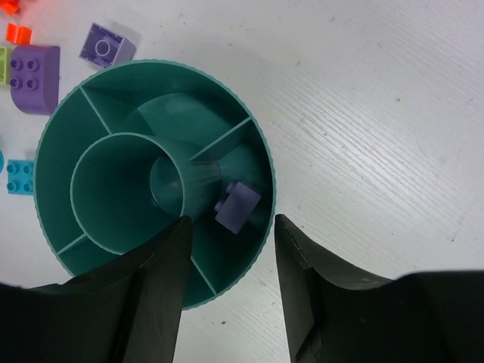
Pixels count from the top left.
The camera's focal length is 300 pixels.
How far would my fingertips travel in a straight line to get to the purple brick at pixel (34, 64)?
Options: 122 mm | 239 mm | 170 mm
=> 239 mm
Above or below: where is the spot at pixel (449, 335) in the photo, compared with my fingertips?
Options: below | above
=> below
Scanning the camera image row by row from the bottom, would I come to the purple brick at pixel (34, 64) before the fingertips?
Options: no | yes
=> no
